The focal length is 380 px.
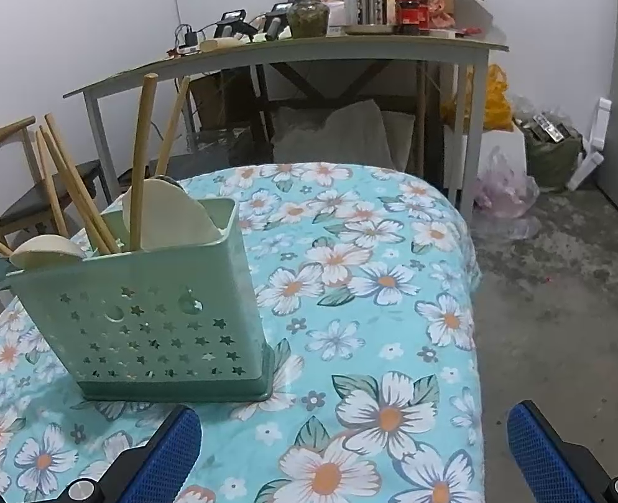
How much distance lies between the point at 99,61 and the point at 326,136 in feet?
4.144

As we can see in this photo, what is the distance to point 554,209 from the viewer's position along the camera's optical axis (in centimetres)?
148.7

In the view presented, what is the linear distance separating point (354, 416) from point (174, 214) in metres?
0.174

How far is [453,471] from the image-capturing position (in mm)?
199

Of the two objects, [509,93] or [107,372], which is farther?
[509,93]

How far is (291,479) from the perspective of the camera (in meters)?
0.210

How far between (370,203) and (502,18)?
1.778 metres

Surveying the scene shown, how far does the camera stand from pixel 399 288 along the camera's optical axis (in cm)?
34.7

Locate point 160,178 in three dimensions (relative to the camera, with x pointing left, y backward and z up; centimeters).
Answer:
(7.8, -18.9, 4.0)

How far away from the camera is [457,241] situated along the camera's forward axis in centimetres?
45.0

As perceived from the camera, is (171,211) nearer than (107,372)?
Yes

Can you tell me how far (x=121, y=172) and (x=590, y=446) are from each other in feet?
7.229

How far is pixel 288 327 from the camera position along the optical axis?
0.327 metres

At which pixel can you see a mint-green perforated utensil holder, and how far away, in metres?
(160, 317), 0.232 metres

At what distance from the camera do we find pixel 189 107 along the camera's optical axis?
156.2 cm

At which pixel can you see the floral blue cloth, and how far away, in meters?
(382, 330), 0.305 meters

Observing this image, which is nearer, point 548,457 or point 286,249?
point 548,457

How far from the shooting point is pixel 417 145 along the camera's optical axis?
1424mm

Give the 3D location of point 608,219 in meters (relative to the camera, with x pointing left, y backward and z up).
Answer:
(-1.398, -1.408, 0.207)
